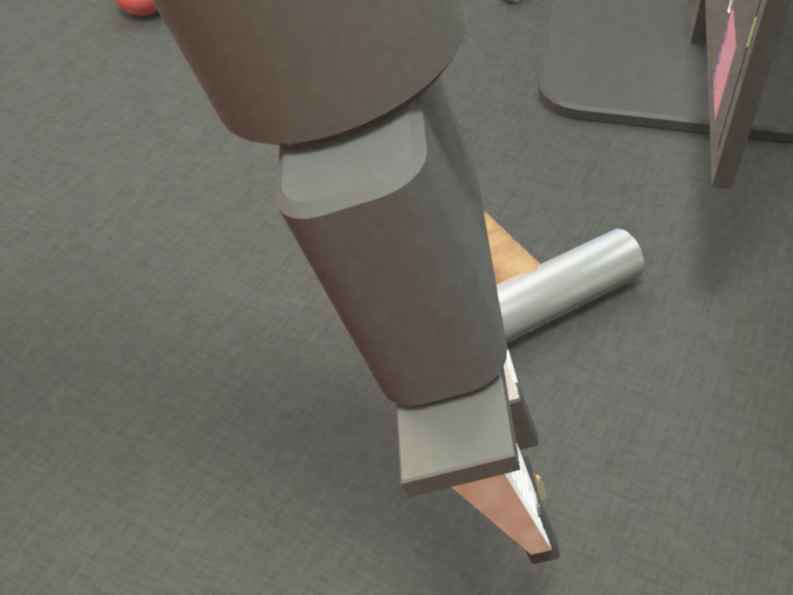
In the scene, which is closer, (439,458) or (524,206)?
(439,458)

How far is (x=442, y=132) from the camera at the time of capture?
20.0cm

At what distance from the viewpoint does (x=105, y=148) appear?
56.4cm

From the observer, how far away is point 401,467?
0.197m

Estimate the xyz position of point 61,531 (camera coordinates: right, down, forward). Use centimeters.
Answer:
(-13.4, 9.4, 38.9)

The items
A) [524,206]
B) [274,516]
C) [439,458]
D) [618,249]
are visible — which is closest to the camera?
[439,458]

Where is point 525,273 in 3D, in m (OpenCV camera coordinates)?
(0.060, -0.011, 0.455)

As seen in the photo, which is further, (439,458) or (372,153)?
(439,458)

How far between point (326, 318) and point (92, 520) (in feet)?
0.467

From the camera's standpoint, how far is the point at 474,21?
0.661m

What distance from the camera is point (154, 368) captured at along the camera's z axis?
44.8cm

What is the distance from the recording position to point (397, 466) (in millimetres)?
410

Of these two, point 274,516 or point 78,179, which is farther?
point 78,179

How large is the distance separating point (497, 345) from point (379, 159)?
0.168 feet

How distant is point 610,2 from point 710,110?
0.842 feet

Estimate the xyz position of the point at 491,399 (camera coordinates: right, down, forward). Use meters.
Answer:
(0.020, 0.021, 0.201)

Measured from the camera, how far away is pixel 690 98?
579mm

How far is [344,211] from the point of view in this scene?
0.167 m

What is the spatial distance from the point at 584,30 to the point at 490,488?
47.8 centimetres

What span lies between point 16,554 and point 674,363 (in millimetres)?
295

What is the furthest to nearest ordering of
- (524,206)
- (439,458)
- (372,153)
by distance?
(524,206) > (439,458) > (372,153)

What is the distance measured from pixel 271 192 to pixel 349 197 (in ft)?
1.235

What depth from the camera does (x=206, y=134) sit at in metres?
0.573
